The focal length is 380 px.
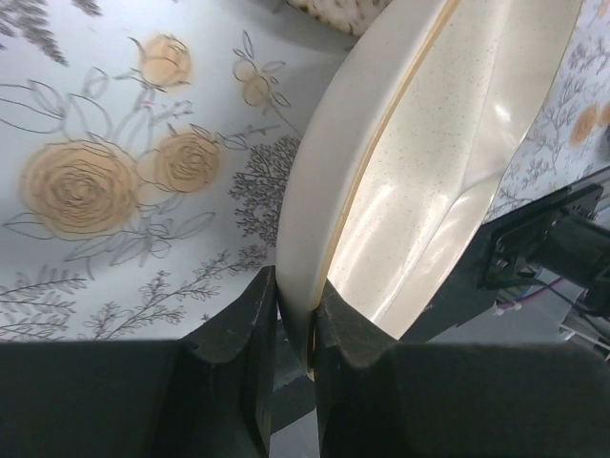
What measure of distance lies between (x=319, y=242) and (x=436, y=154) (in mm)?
127

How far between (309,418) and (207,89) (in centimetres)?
28.0

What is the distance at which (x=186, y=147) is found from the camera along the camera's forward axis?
156 mm

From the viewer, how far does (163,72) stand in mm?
138

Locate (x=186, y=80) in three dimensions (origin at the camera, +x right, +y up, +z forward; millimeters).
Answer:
(-43, 58, 143)

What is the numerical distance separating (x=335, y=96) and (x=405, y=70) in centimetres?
2.5

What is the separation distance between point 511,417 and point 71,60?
14.8cm

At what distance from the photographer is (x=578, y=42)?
0.897ft

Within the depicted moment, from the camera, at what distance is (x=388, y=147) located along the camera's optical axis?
0.17 meters

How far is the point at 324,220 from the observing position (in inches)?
3.60

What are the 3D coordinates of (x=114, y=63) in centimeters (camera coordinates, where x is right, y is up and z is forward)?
(-6.3, 5.9, 12.8)

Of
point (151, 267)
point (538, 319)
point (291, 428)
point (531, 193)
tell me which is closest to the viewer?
point (151, 267)

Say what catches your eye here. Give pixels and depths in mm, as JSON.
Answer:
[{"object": "divided plate", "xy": [429, 172], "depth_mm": 196}]

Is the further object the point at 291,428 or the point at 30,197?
the point at 291,428

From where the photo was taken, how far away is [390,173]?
0.597 feet

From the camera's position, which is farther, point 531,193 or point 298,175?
point 531,193

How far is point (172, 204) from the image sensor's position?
0.16 m

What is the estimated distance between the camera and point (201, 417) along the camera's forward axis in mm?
44
